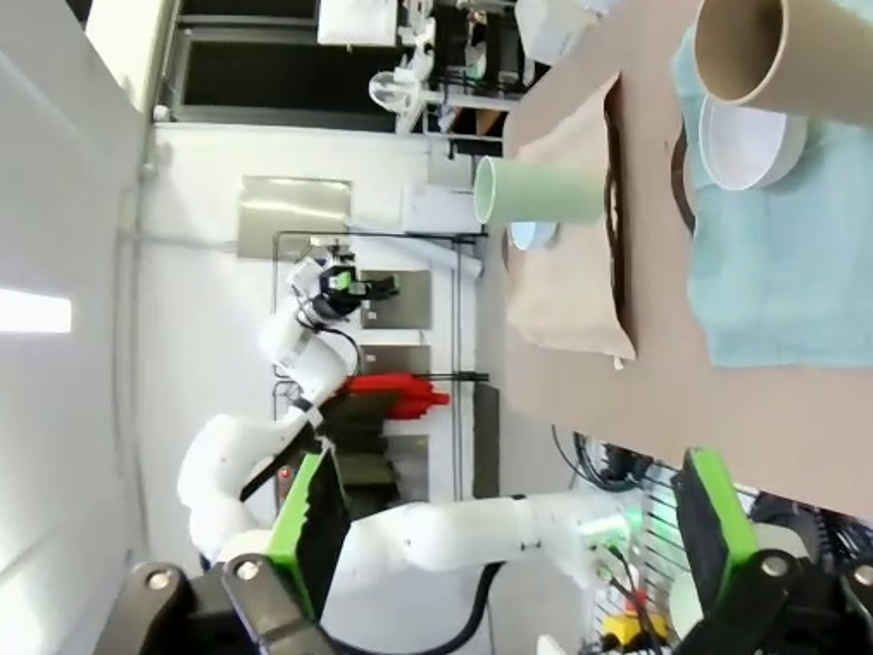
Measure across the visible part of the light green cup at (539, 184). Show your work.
True size: about 7.4 cm
Edge pixels: (539, 164), (539, 221)
Apparent size = 221 - 164 = 57 px
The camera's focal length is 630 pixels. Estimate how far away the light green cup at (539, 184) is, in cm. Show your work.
Distance from the camera = focal length * true size / apparent size = 630 * 7.4 / 57 = 81.8 cm
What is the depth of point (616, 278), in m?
0.771
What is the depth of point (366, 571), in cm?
85.7
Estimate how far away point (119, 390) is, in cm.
338.0
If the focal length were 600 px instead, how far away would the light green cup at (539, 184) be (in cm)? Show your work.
Distance from the camera = focal length * true size / apparent size = 600 * 7.4 / 57 = 77.9 cm
